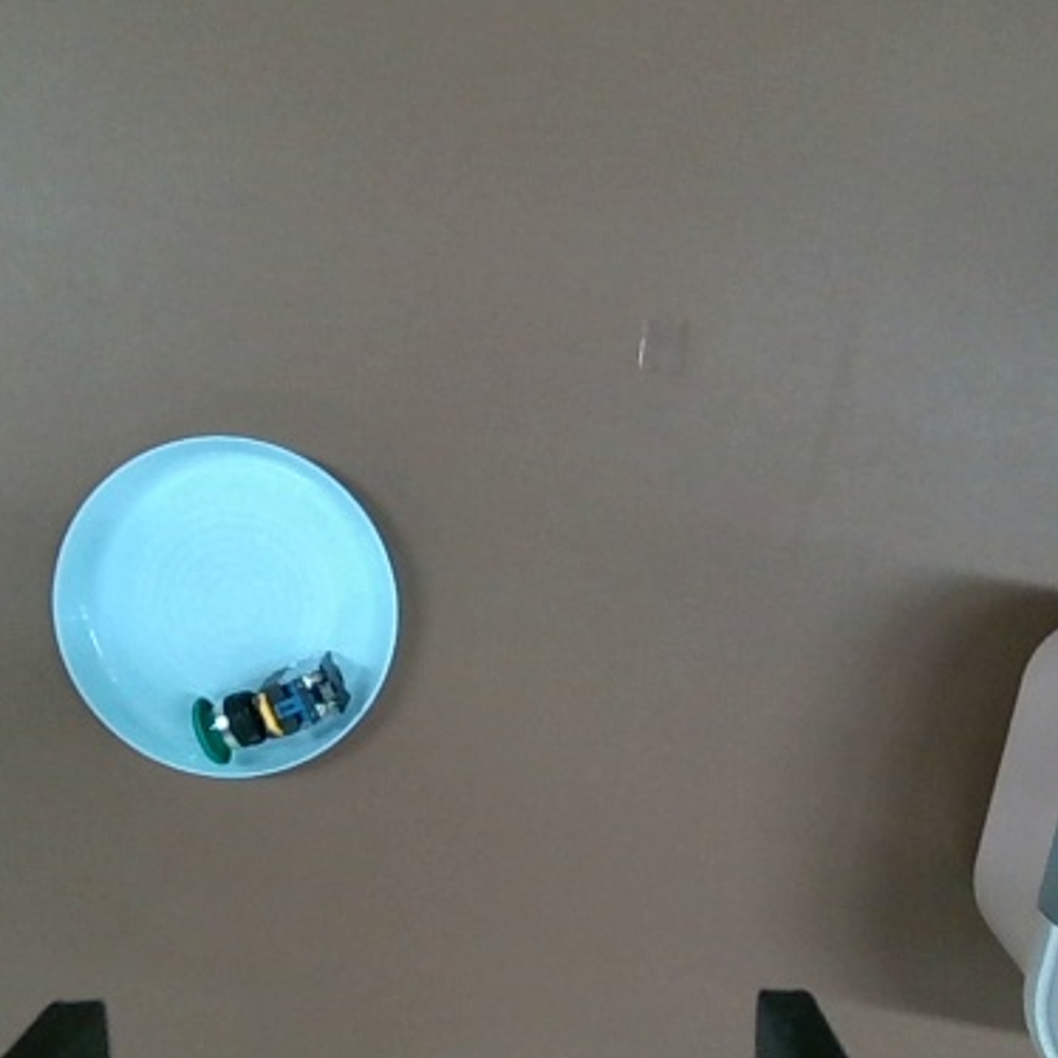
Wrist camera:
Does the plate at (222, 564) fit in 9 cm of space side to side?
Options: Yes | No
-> No
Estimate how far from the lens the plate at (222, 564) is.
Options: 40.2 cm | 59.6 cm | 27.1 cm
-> 59.6 cm
